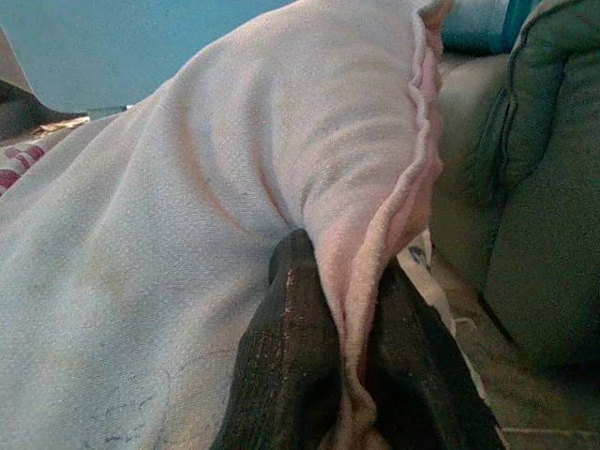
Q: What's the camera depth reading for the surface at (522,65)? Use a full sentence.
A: From the look of it, the surface at (522,65) is 0.441 metres from the camera.
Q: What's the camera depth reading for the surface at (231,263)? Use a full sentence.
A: From the look of it, the surface at (231,263) is 0.101 metres from the camera.
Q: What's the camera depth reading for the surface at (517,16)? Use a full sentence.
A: From the look of it, the surface at (517,16) is 0.533 metres from the camera.
